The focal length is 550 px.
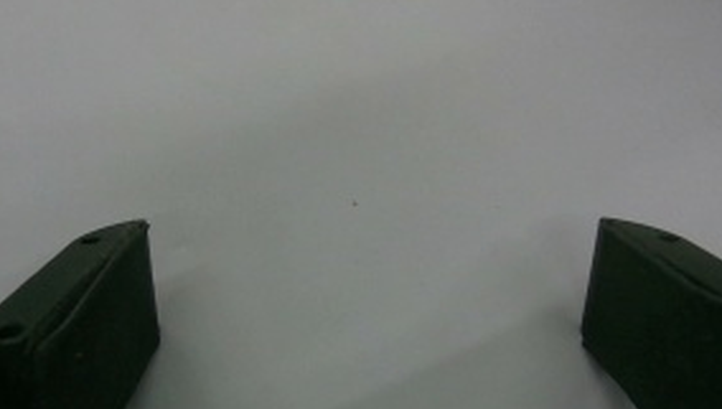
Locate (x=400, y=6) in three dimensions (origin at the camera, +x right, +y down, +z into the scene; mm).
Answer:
(11, -55, 155)

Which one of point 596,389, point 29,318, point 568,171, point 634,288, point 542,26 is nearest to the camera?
point 29,318

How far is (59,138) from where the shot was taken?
12.5cm

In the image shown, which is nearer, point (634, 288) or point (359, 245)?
point (634, 288)

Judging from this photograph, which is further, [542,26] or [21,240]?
[542,26]

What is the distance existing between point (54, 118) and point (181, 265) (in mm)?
52

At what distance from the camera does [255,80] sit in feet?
0.45

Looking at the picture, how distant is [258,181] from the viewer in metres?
0.12

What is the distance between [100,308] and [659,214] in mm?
116

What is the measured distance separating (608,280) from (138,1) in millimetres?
136

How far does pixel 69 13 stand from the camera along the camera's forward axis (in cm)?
14.5

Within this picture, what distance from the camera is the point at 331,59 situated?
14.3 centimetres

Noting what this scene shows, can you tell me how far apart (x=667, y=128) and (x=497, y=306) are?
0.07 m

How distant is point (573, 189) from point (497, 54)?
0.141ft

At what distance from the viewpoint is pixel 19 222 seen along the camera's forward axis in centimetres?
11.4

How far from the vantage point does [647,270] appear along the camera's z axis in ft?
0.26

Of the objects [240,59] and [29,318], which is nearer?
[29,318]

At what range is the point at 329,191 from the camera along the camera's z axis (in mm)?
123

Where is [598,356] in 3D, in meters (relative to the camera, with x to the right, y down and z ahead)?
(0.043, 0.028, 0.103)

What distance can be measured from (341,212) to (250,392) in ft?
0.14

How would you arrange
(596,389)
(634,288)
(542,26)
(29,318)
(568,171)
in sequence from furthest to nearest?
1. (542,26)
2. (568,171)
3. (596,389)
4. (634,288)
5. (29,318)

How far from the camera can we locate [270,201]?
120 millimetres

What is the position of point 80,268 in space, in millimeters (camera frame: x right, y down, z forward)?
(-37, 8, 71)
